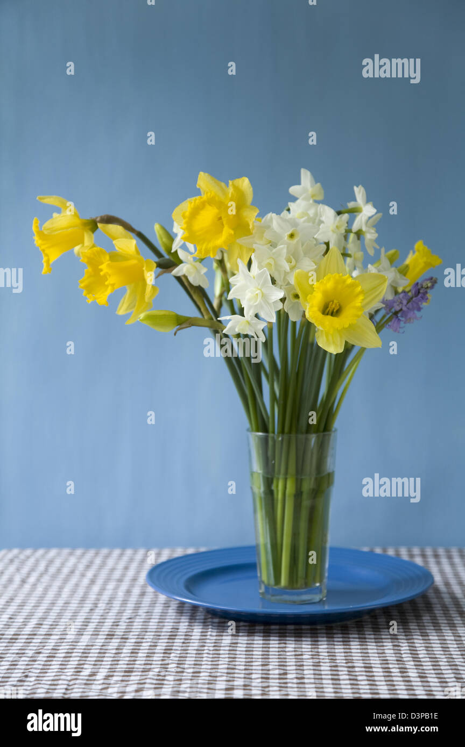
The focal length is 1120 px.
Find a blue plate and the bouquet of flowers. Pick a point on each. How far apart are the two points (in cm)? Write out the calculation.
Blue plate: at (245, 602), depth ≈ 106.3 cm
Bouquet of flowers: at (275, 315), depth ≈ 98.7 cm
Offset across the image ≈ 27.0 cm
Depth offset = 106.3 − 98.7 = 7.6 cm
Total distance = √(offset across the image² + depth offset²) = √(27.0² + 7.6²) = 28.0 cm
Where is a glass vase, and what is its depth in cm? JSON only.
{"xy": [291, 513], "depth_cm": 105.2}
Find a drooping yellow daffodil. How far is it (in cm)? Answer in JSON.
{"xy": [340, 303], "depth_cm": 96.8}
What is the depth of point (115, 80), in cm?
153.4
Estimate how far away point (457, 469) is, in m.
1.536
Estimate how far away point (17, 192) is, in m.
1.558
